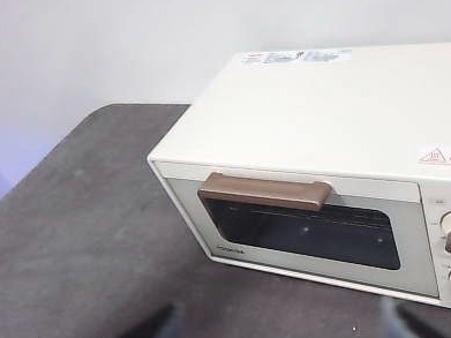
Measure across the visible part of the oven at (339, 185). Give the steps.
Real size: about 26.8 cm
Edges: (321, 282), (367, 48)
Apparent size = sqrt((367 - 321)^2 + (282 - 48)^2) = 238 px
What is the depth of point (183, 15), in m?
0.877
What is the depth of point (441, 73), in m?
0.508
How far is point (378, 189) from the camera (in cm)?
44.0
